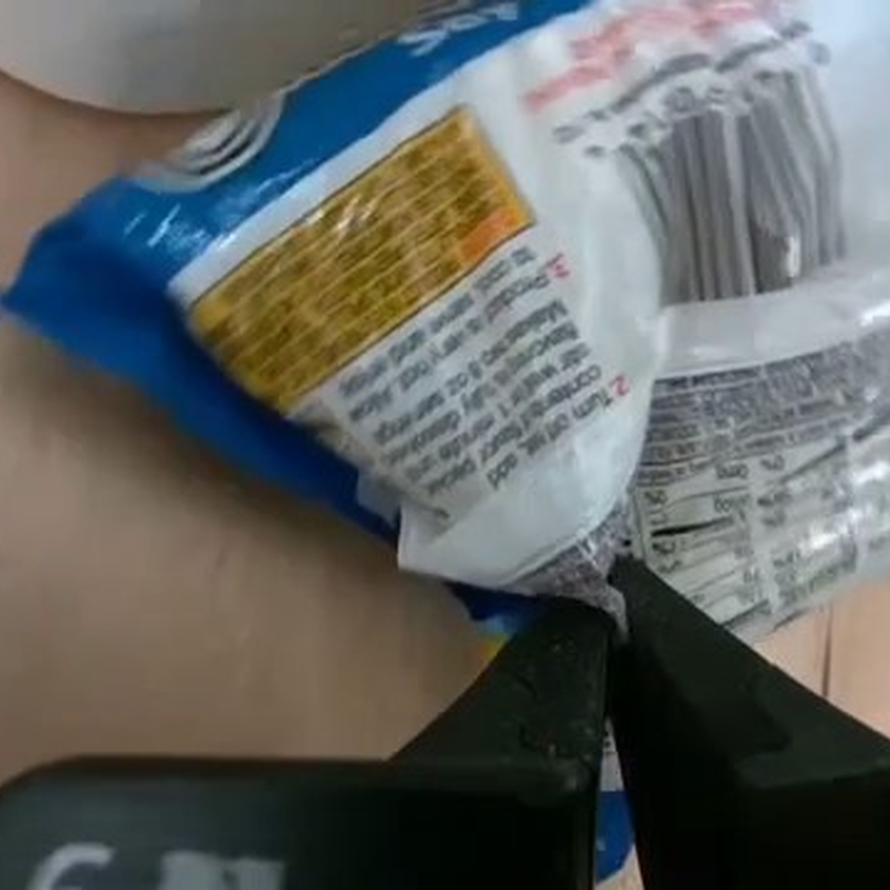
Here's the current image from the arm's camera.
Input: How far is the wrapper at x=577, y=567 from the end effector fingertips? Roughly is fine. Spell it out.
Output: two centimetres
